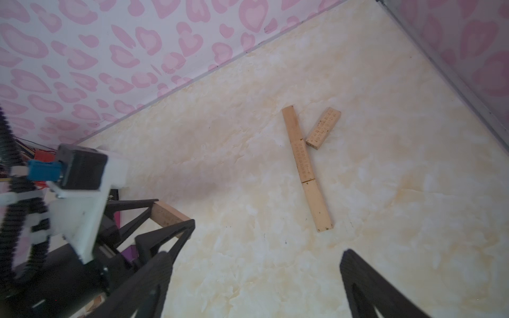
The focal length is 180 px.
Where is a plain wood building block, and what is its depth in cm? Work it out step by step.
Pixel: (331, 115)
Endpoints: (310, 146), (335, 109)
Size in the image = √((335 − 310)² + (146 − 109)²) = 45 px
Real size ≈ 7.9 cm
Distance = focal length × real size / size in the image = 180 × 7.9 / 45 = 31.6 cm
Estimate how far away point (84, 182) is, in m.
0.147
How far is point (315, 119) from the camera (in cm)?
35.3
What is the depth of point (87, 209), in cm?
15.7
